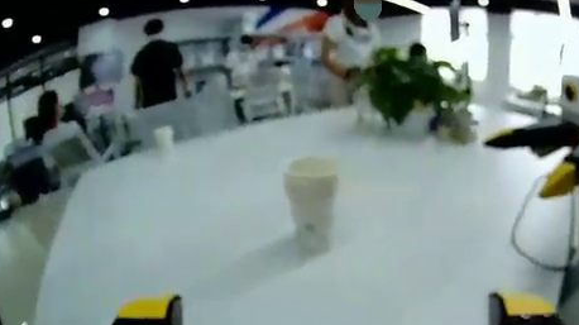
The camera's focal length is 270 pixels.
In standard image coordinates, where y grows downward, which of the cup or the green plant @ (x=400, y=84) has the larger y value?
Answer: the cup
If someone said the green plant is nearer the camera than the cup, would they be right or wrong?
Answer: wrong
